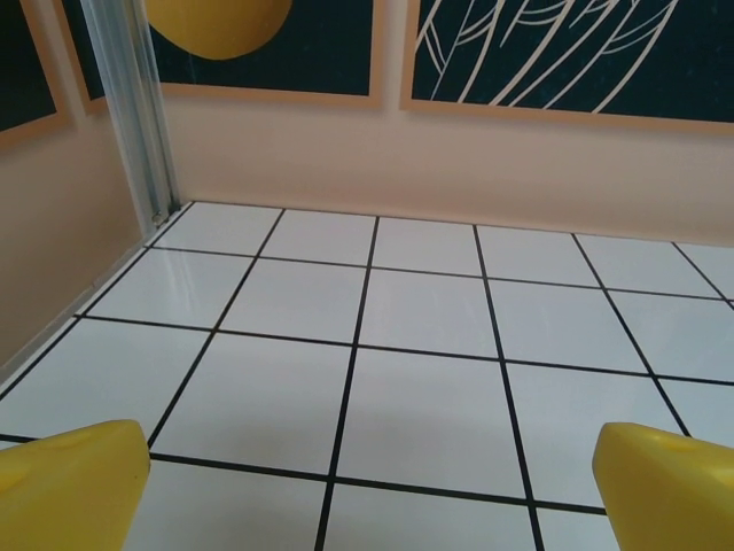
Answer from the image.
> Quick one: how much further out is the surface at column 657, row 21 than the surface at column 178, row 519, in inches?
Approx. 7.0 in
> How far from the camera would you say the surface at column 627, row 307 is, in inches?
Approx. 14.2 in
> Compute the depth of the surface at column 195, row 317 in camera coordinates. (in inches)
Approx. 13.0 in
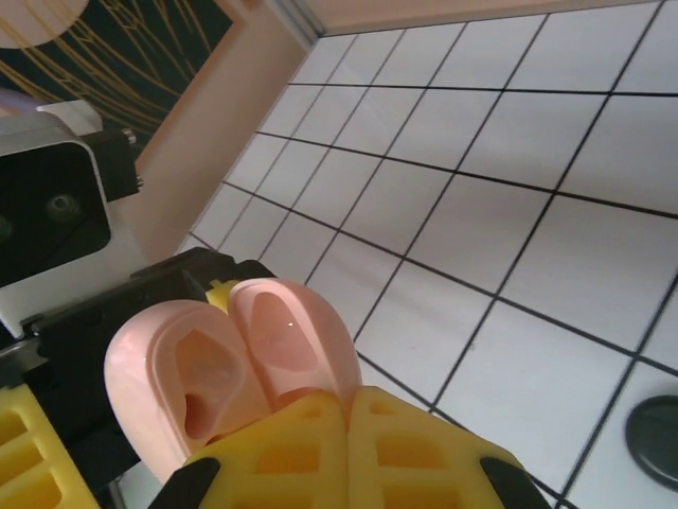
> Quick one: how much further out is the surface at column 412, row 35 than the surface at column 467, row 53, in inches?
Approx. 3.2 in
> How far from the camera would you say the surface at column 134, row 67 is, in inches?
Approx. 24.5 in
> Compute the depth of the surface at column 487, row 392 in camera coordinates. (in inches)
Approx. 12.0 in
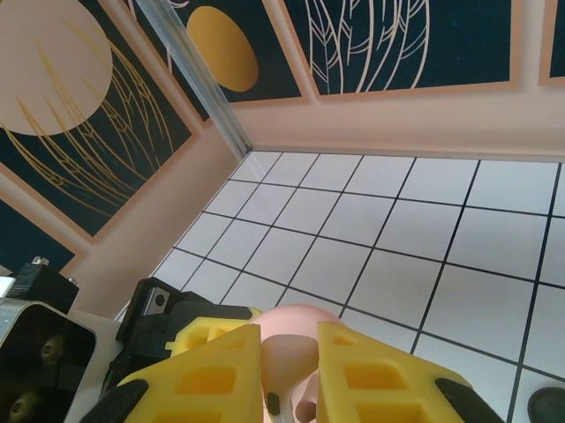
> Quick one: how much further out is the surface at column 331, row 77 than the surface at column 376, row 289, in inches?
Approx. 5.8 in
> How far from the camera would you say the surface at column 124, row 281 is, in inches?
Approx. 28.1 in
> Compute the depth of the surface at column 458, row 217 in camera coordinates. (in inches)
Approx. 19.2 in
